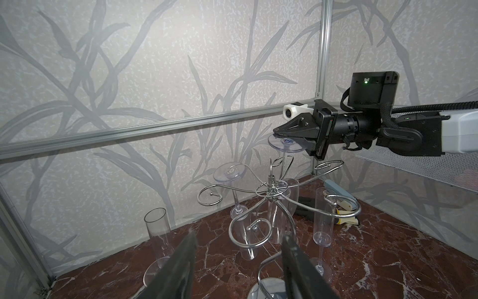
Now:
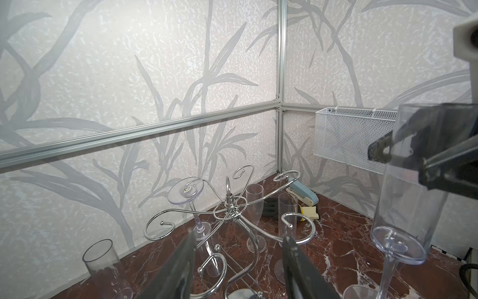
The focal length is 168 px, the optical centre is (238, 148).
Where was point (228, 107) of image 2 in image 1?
[266, 104]
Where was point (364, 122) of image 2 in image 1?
hidden
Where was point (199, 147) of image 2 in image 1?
[235, 141]
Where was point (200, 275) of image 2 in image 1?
[233, 259]
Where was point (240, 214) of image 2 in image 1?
[281, 194]
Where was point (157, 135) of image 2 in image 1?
[201, 126]
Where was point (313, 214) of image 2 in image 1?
[351, 218]
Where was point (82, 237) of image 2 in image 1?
[137, 209]
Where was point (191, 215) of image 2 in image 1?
[226, 203]
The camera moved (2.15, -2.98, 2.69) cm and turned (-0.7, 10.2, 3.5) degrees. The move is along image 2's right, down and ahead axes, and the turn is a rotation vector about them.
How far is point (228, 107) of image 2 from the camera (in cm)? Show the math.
Match in image 1: (266, 104)
Lens distortion: small
Without the rotation = (266, 104) rotated by (0.7, -10.2, -3.5) degrees = (233, 102)
Parallax in x = 233 - 228 = 5 px, too small to triangulate
Depth ≈ 75.2 cm
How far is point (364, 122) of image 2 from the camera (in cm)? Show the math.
Match in image 1: hidden, so can't triangulate
Depth ≈ 60.9 cm
